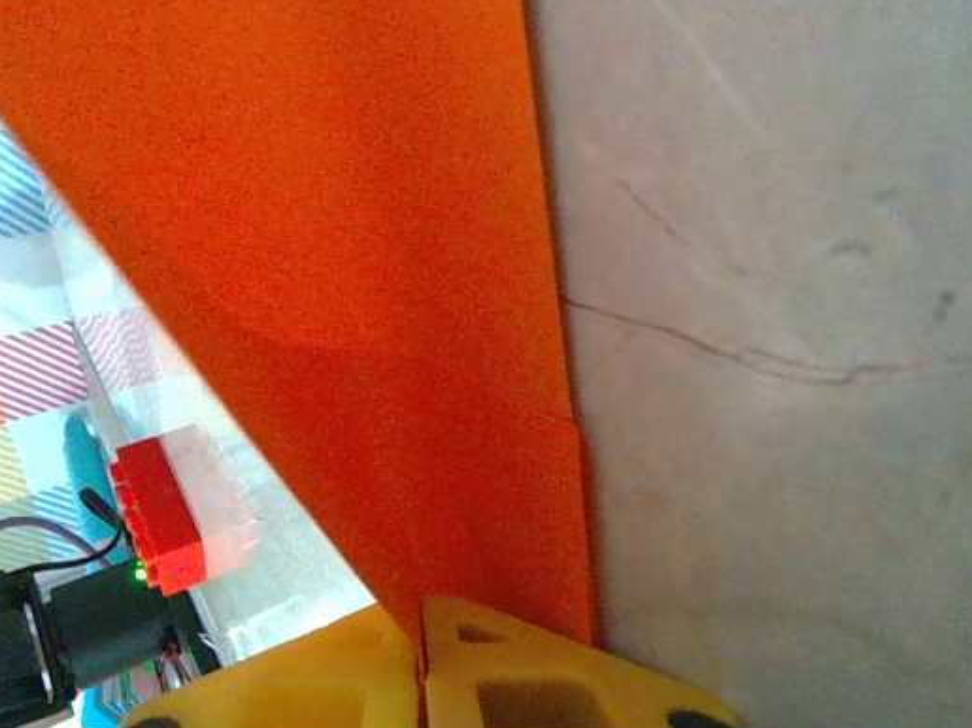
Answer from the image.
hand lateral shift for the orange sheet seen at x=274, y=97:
Left by 14 millimeters.
